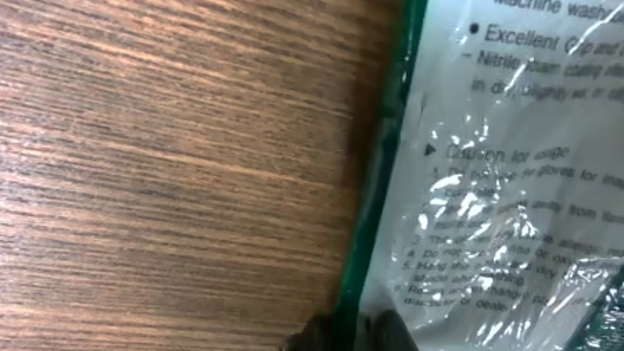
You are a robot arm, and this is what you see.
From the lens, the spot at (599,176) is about 3.0 in away.
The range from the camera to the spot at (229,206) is 3.1 in.
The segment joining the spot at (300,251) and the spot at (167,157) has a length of 1.2 in.
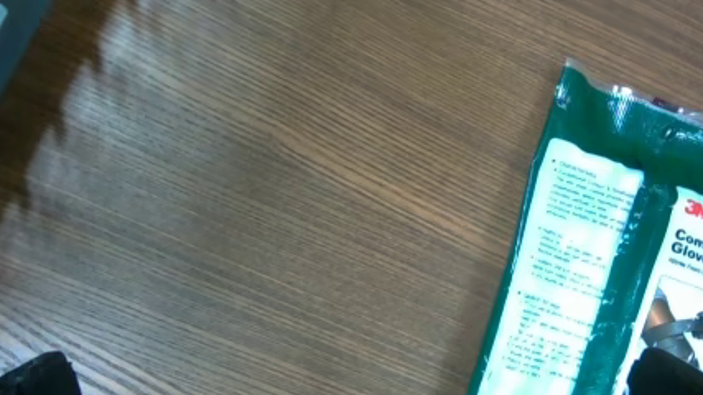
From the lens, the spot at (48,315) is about 9.9 in away.
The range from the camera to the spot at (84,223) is 10.0 in.
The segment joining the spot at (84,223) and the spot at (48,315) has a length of 1.8 in.
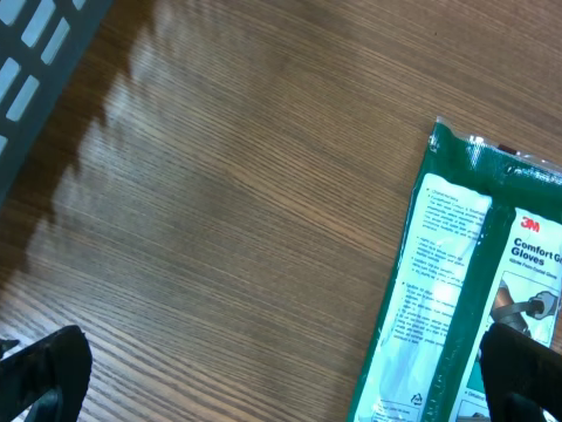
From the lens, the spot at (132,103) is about 10.4 in away.
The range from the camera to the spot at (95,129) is 10.2 in.
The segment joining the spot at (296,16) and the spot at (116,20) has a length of 5.0 in.
